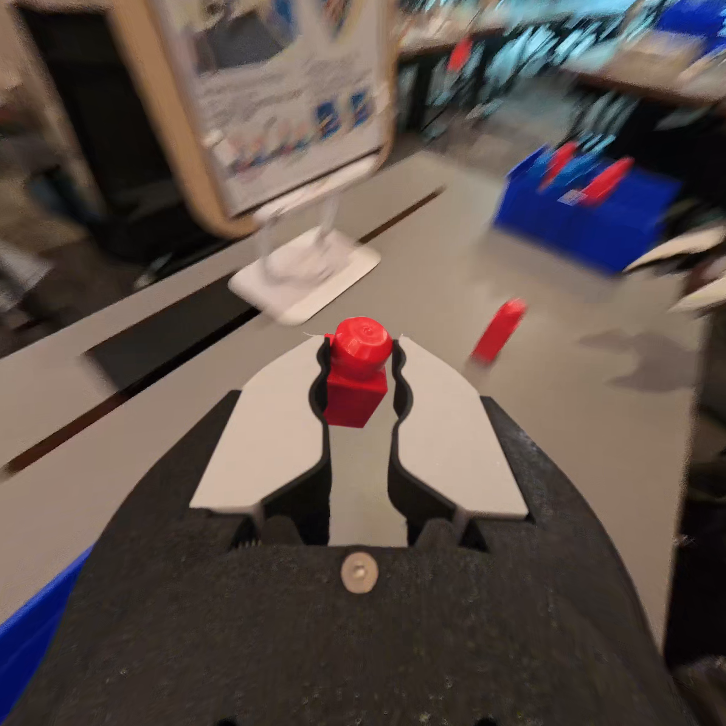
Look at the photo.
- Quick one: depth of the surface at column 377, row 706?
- 1.5in from the camera.
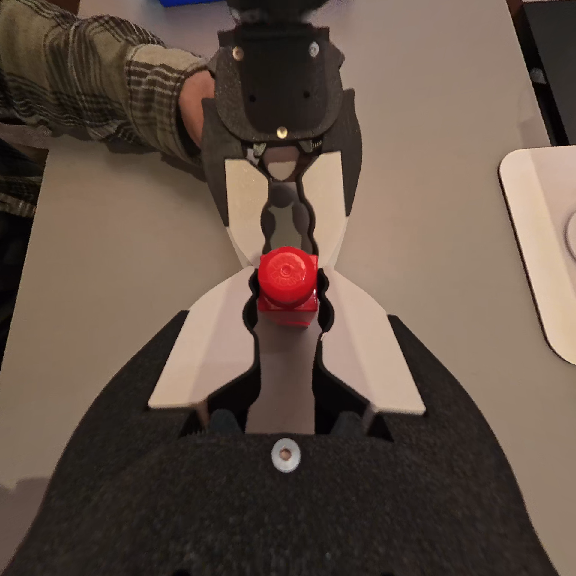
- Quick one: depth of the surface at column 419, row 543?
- 1.5in from the camera.
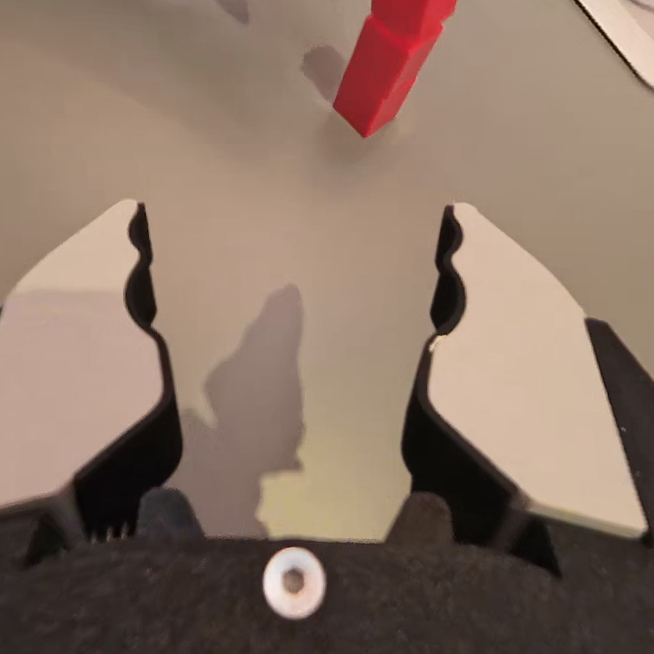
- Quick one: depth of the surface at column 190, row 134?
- 11.0in from the camera.
